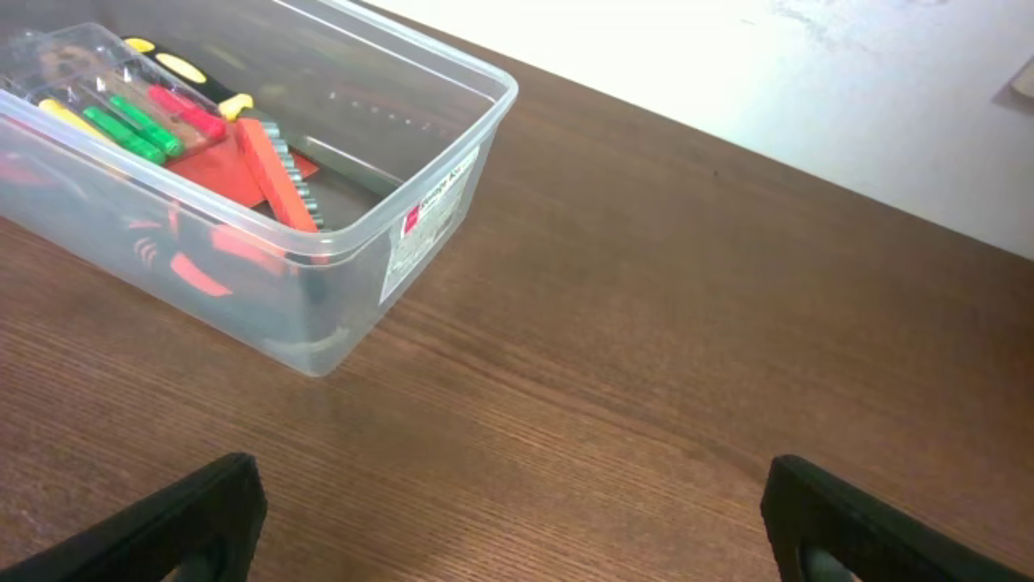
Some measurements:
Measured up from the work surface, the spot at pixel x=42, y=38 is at 28 millimetres.
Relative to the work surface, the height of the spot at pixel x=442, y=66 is 91 millimetres.
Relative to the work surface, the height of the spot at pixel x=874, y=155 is 41 millimetres.
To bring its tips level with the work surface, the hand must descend 136 millimetres.
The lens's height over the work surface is 225 millimetres.
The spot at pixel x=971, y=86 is 130 millimetres above the work surface.
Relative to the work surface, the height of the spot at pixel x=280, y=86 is 26 millimetres.
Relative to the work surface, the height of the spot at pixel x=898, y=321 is 0 millimetres.
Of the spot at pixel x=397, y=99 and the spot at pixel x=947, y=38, the spot at pixel x=947, y=38 is higher.
